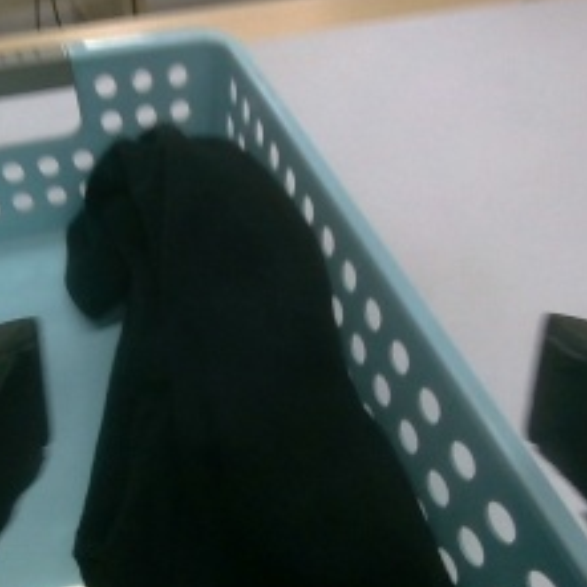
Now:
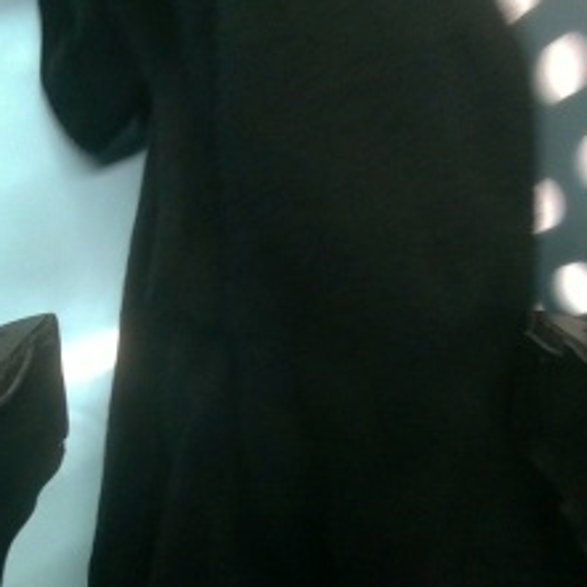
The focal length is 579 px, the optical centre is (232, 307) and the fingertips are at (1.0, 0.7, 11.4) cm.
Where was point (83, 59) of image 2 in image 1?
[93, 263]
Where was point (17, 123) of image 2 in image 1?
[47, 306]
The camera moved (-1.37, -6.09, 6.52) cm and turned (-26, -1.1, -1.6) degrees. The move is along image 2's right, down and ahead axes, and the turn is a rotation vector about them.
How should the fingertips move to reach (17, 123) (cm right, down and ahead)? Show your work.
Same point in image 1: (47, 306)
Lens distortion: small
Corrected for the turn = (47, 306) rotated by (26, 1.1, 1.6) degrees = (43, 18)
Shift in y = 18 - 123 = -105 px
Pixels from centre = 18 - 307 = -289 px
Depth = (focal length * move down - pixels from centre * move ahead) / shift = (579 * (-6.09) - (-289) * 6.52) / (-105) = (-3526.11 - (-1884.28)) / (-105) = -1641.83 / (-105) = 15.6 cm
Right of the camera = (x - centre x) * depth / focal length = (17 - 232) * 15.6 / 579 = -5.8 cm
Down from the camera = (y - centre y) * depth / focal length = (123 - 307) * 15.6 / 579 = -5.0 cm
Offset = (right, down, depth) - fingertips = (-5.8, -5.0, 15.6) - (1.0, 0.7, 11.4) = (-6.8, -5.7, 4.2) cm
If I closed now, would that point be between the fingertips? no
